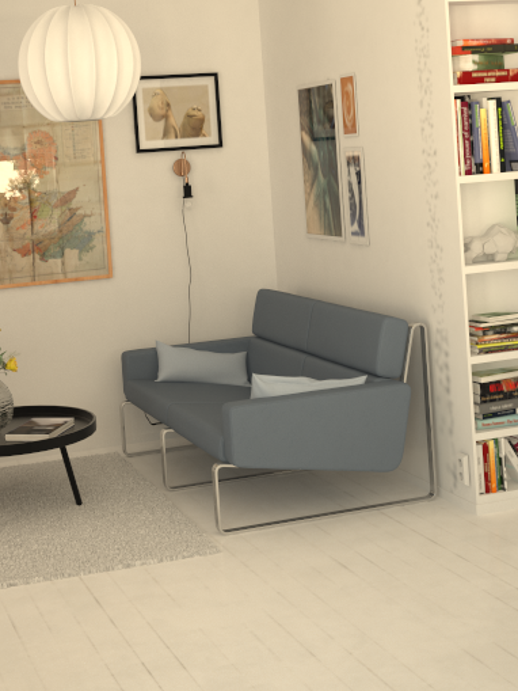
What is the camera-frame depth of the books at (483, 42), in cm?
487.3
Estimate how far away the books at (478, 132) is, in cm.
485.1
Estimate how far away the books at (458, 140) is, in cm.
483.7
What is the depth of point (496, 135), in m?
4.856
